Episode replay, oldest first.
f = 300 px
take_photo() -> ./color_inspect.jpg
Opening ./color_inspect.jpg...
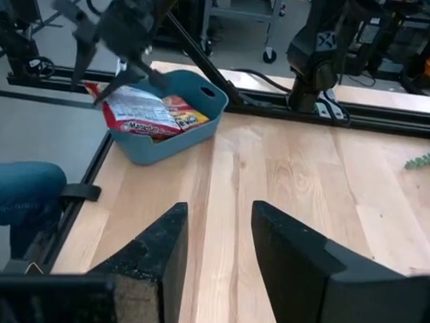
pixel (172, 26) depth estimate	511 millimetres
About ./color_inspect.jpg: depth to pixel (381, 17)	2495 millimetres
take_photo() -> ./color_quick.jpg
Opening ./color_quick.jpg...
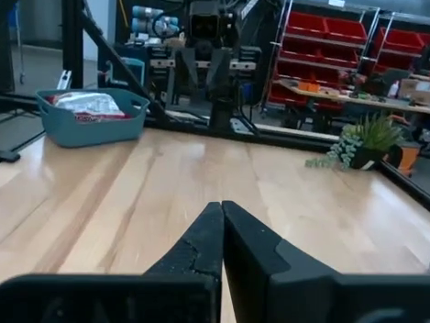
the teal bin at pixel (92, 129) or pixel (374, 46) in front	The teal bin at pixel (92, 129)
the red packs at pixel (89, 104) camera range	545 millimetres
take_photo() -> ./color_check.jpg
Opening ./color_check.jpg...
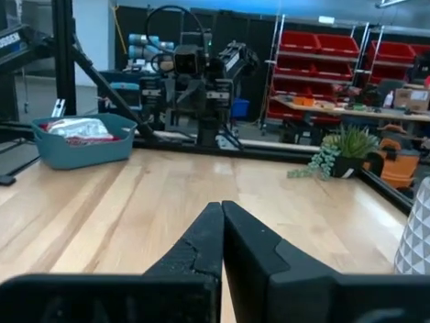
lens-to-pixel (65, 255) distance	338 millimetres
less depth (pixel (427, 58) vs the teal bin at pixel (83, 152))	The teal bin at pixel (83, 152)
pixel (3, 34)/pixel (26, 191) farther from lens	Pixel (3, 34)
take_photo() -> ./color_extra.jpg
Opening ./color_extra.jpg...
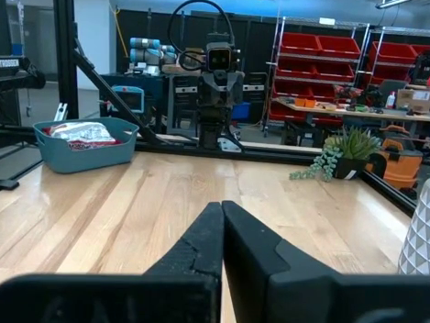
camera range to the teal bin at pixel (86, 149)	569 millimetres
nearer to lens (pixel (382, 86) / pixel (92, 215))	Pixel (92, 215)
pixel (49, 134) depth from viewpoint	596 millimetres
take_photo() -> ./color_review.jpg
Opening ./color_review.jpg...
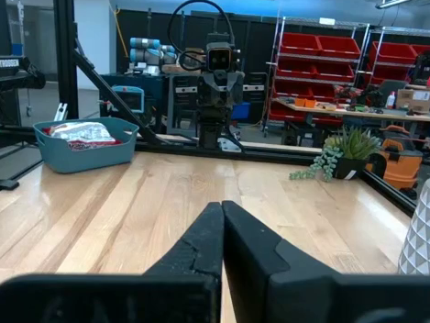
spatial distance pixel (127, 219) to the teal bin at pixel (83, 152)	212 millimetres
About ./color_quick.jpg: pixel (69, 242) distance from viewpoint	308 millimetres
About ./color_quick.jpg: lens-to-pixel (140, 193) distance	425 millimetres
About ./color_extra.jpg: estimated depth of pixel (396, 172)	2819 millimetres
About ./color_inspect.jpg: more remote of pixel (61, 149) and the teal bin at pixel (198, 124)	Pixel (61, 149)
